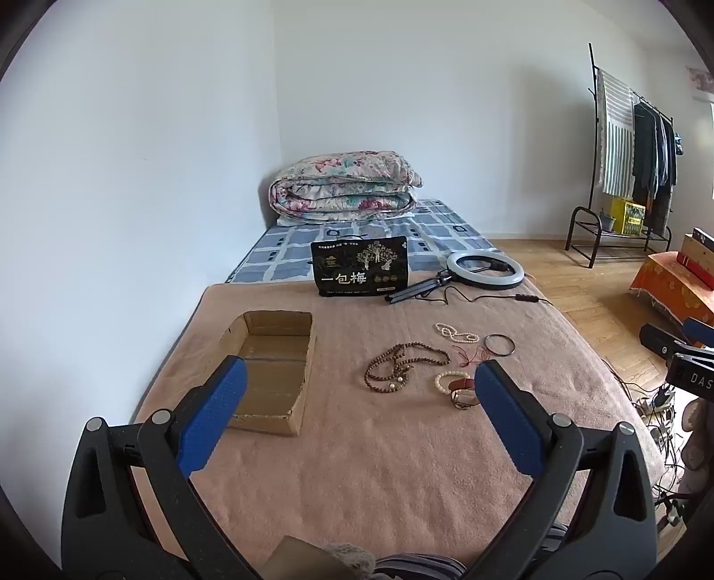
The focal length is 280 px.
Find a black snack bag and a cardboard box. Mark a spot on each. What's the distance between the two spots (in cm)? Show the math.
Black snack bag: pixel (346, 267), depth ≈ 68.1 cm
Cardboard box: pixel (273, 341), depth ≈ 55.7 cm
Difference across the image ≈ 22.1 cm
Depth difference = 68.1 - 55.7 = 12.4 cm
Distance = sqrt(difference across the image^2 + depth difference^2) = sqrt(22.1^2 + 12.4^2) = 25.3 cm
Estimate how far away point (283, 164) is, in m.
1.614
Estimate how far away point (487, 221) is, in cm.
183.7
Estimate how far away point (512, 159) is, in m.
1.610
